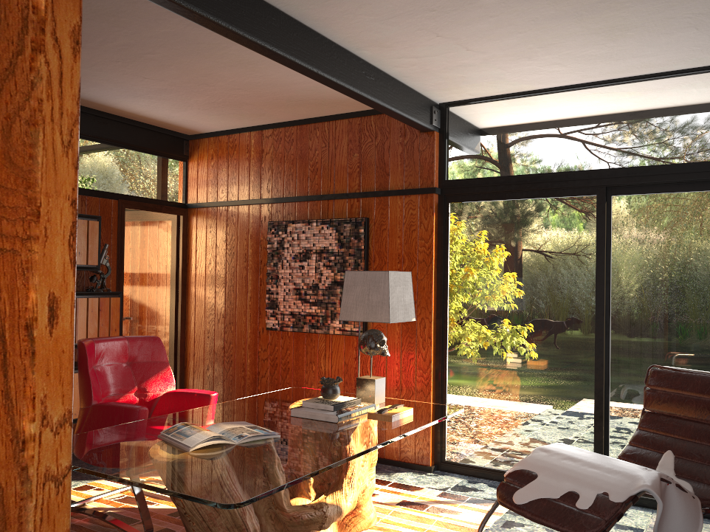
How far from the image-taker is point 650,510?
12.6 ft

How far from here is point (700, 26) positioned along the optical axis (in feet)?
10.6

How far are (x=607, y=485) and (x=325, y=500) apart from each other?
1299 millimetres

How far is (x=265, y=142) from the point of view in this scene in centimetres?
535

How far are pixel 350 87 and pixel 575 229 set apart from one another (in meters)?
1.69

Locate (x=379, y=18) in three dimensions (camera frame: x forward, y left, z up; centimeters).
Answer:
(317, -12, 119)

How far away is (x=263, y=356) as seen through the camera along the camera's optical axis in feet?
17.4

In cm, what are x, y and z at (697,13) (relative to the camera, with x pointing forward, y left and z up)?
(307, -159, 117)

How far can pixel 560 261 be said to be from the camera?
4.19 metres

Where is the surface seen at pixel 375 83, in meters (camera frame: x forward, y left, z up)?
(3.85, -0.12, 1.07)

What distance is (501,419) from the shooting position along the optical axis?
436 centimetres

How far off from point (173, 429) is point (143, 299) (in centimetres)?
335

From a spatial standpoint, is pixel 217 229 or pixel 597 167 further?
pixel 217 229

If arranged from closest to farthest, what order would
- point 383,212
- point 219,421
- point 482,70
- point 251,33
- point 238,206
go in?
point 251,33
point 219,421
point 482,70
point 383,212
point 238,206

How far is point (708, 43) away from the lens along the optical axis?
344 cm

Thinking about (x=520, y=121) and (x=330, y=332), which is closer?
(x=520, y=121)

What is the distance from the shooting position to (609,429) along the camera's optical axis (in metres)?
4.05

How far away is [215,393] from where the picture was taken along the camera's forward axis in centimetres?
373

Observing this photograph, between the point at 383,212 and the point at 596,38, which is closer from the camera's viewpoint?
the point at 596,38

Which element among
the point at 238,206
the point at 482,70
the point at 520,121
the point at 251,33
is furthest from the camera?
the point at 238,206

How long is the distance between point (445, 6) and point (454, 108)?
1605 millimetres

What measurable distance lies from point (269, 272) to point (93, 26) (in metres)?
2.37

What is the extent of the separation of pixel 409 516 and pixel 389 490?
486mm
